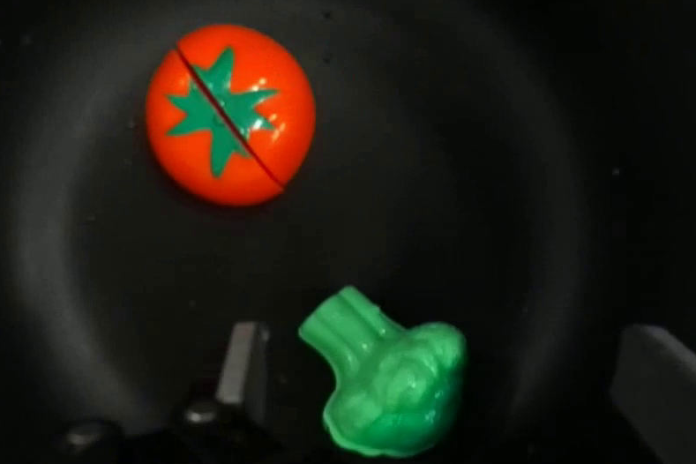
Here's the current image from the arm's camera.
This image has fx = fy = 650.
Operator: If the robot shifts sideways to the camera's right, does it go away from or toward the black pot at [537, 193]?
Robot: Toward.
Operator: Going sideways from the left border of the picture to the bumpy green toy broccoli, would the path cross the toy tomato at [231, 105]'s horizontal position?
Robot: Yes.
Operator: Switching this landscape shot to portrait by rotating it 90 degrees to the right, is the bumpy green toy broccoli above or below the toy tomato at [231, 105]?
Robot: Below.
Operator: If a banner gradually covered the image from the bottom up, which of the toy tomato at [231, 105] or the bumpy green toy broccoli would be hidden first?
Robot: The bumpy green toy broccoli.
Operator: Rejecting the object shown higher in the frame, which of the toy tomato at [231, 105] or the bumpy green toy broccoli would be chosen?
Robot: The bumpy green toy broccoli.
